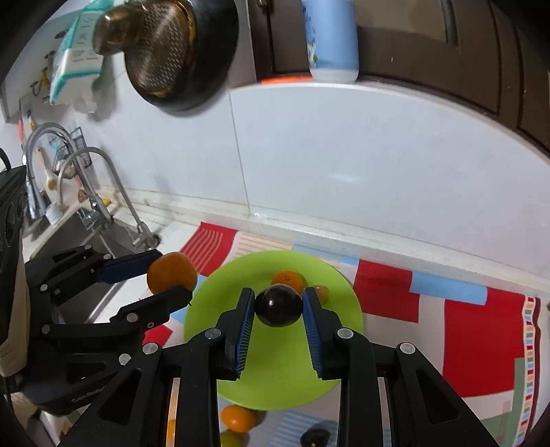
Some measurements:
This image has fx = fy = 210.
**Question:** In this picture, how far from the camera is the spot at column 405, row 280? Roughly is fine.
**Answer:** Around 26 centimeters.

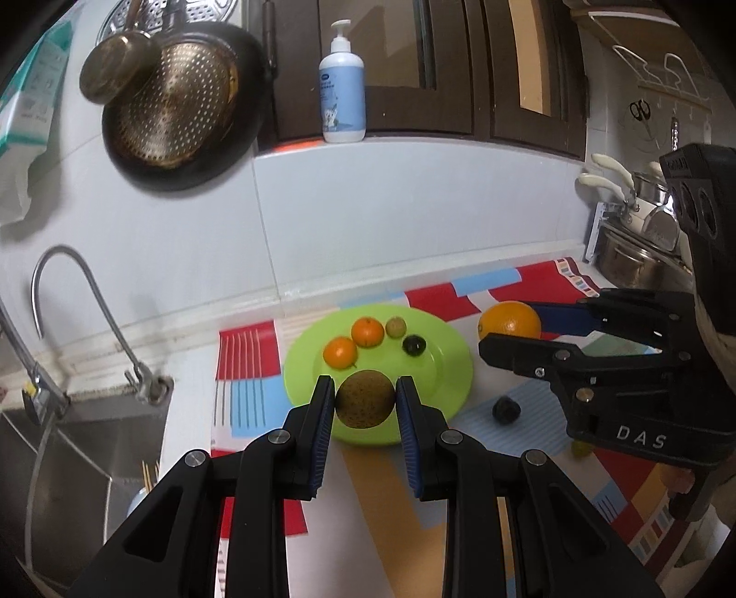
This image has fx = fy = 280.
**Question:** In this picture, how far from the camera is the spot at column 467, row 359? Roughly is fine.
**Answer:** Around 31 centimeters.

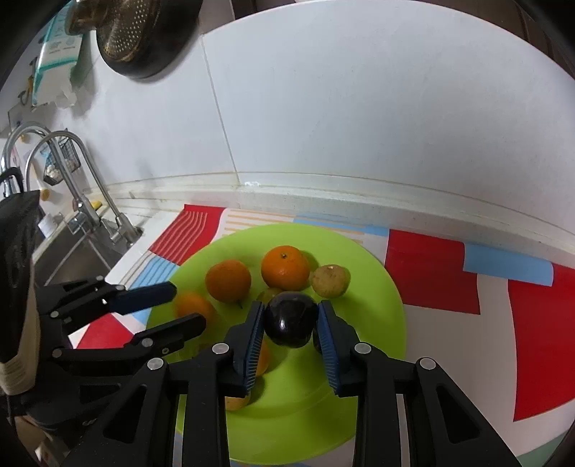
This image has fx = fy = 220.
**Question:** In this picture, how far from the camera is the spot at column 151, row 372? Roughly is fine.
**Answer:** Around 6 centimeters.

